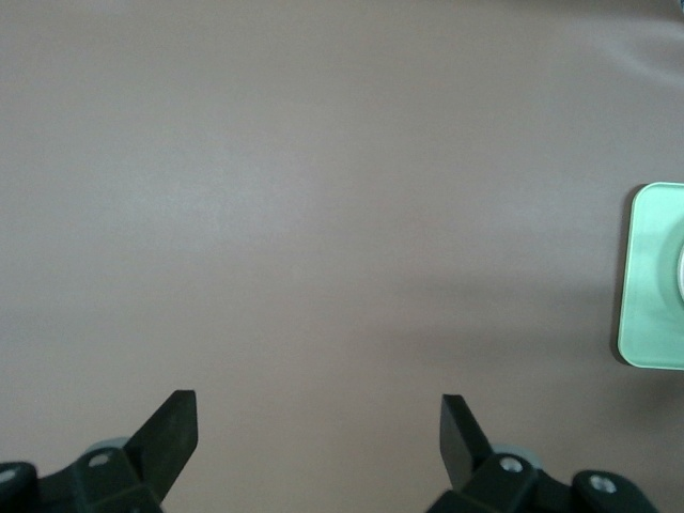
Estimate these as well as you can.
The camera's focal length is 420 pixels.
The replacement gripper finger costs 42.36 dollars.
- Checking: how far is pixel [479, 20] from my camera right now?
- Around 57.8 cm.
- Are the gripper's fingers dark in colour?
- Yes, they're black.
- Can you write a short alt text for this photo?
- Two black gripper fingers above a plain greyish surface, with a pale green tray-like object partly visible at the right.
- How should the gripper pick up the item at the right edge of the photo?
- Move right until the whole item is in view, then grip it gently by its rim and keep it level.
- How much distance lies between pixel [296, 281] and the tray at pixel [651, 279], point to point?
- Around 51.3 cm.
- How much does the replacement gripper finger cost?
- It costs 42.36 dollars.
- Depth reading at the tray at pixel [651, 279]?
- Around 59.3 cm.
